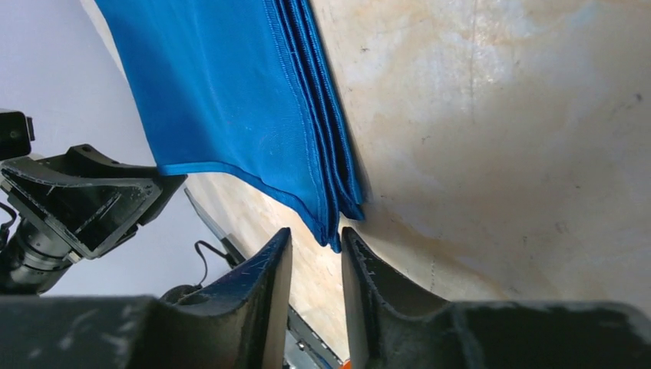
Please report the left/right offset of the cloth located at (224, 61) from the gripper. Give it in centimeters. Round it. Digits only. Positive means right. -5
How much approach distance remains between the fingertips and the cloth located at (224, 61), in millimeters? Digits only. 74
